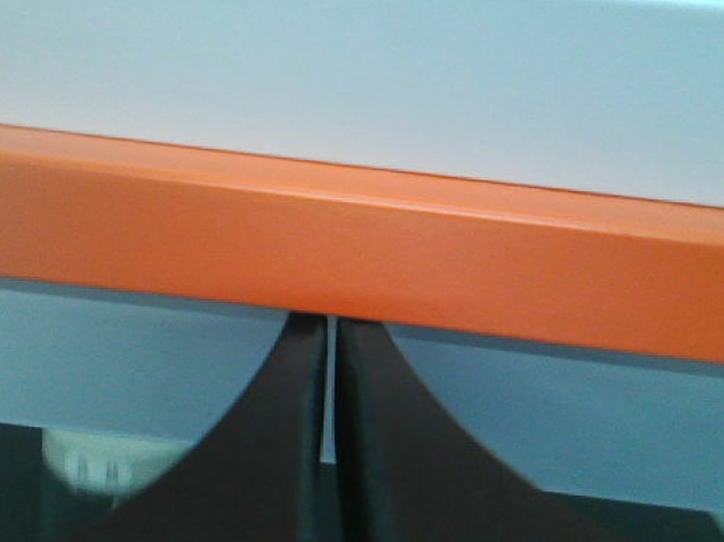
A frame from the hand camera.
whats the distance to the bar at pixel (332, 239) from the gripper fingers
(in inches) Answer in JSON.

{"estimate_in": 0.9}

